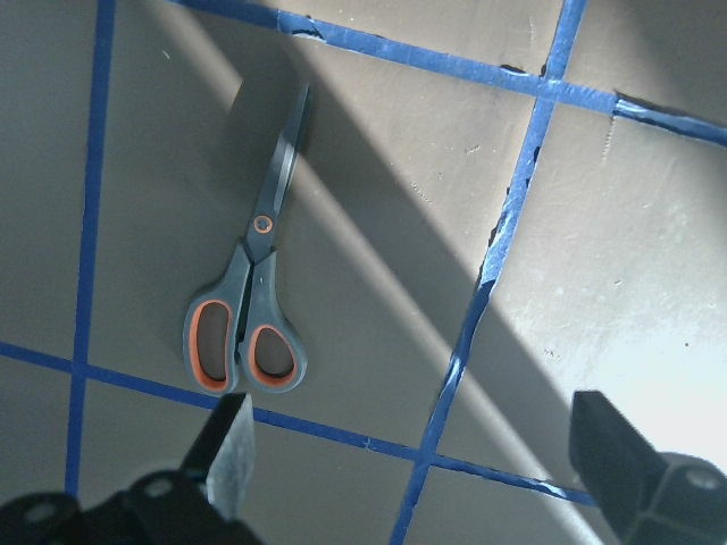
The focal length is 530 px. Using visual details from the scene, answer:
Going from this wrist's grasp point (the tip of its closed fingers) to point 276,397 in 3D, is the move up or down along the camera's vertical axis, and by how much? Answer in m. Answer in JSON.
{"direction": "down", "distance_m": 0.043}

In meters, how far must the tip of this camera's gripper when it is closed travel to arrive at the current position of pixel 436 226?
0.158

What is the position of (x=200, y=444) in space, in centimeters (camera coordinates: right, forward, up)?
(-3.7, 11.5, -3.8)

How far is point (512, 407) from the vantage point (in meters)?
0.331

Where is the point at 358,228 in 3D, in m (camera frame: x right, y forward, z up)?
(-0.008, 0.305, 0.024)

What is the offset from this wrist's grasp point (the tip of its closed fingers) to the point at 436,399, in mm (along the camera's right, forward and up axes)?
(29, 174, -42)

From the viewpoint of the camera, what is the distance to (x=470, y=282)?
12.17 inches

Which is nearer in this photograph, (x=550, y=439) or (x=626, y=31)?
(x=626, y=31)

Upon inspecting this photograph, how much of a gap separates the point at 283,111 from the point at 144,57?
3.17 inches

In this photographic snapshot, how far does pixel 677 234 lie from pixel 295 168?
21.5cm

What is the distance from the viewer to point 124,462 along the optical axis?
36.8 centimetres

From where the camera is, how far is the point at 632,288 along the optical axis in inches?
11.93

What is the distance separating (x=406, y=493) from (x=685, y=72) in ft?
0.978

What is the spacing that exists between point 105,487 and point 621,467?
37.6 centimetres

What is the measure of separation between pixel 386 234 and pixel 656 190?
148mm

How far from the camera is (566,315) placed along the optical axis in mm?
311

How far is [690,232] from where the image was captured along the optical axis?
291mm

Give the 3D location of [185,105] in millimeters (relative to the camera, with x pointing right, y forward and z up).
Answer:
(-103, 293, 92)

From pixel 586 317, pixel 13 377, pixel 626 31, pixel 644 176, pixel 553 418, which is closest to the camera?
pixel 626 31

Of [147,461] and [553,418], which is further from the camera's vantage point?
[147,461]

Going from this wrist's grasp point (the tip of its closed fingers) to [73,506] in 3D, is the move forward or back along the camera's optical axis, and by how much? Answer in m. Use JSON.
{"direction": "back", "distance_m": 0.064}

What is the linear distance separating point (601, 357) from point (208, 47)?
28.4 centimetres

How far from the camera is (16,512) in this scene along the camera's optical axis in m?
0.090

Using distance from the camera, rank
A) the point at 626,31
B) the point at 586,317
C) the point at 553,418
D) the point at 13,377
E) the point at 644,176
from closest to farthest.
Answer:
the point at 626,31
the point at 644,176
the point at 586,317
the point at 553,418
the point at 13,377

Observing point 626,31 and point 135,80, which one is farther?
point 135,80

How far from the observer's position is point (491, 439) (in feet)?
1.111

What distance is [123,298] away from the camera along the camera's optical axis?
331 millimetres
